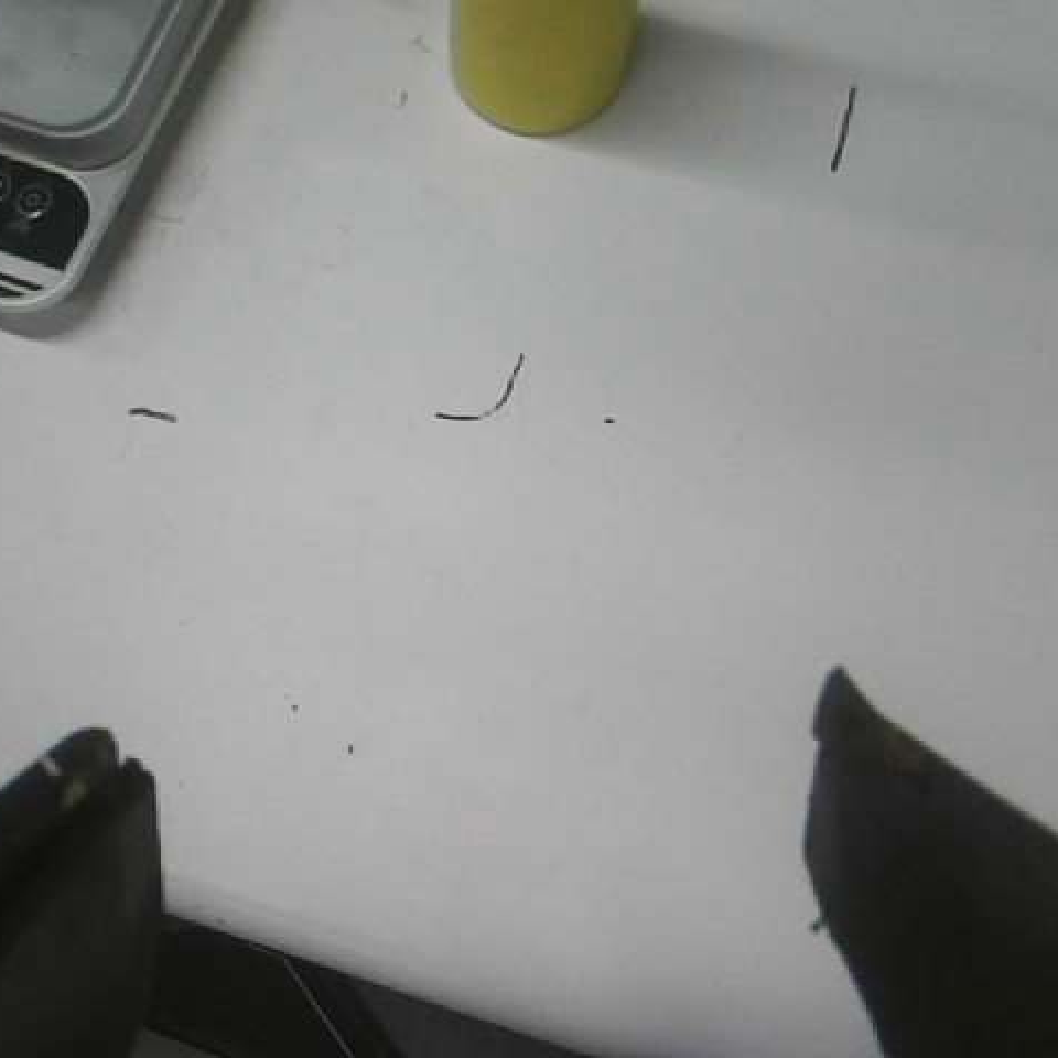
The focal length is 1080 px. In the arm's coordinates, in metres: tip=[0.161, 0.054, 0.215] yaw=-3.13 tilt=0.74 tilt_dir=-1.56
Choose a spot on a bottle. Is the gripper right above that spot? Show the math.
Bottle: at (536, 65)
Spot straight below the gripper: (485, 887)
Offset right in the image ≈ 0.025 m
Offset up in the image ≈ 0.257 m
Image right, in the arm's axes = (cos(yaw), sin(yaw)) = (cos(-3.13), sin(-3.13)) = (-1.000, -0.012)
Image up, in the arm's axes = (-sin(yaw), cos(yaw)) = (0.012, -1.000)
Move = offset right * image right + offset up * image up = 0.025 * (-1.000, -0.012) + 0.257 * (0.012, -1.000) = (-0.022, -0.257) m
Goal = tip + move = (0.161, 0.054) + (-0.022, -0.257) = (0.139, -0.203) m
Length of the move = sqrt((-0.022)^2 + (-0.257)^2) = 0.258 m
Lined up (within 0.02 m)? 0.258 >= 0.02, so no
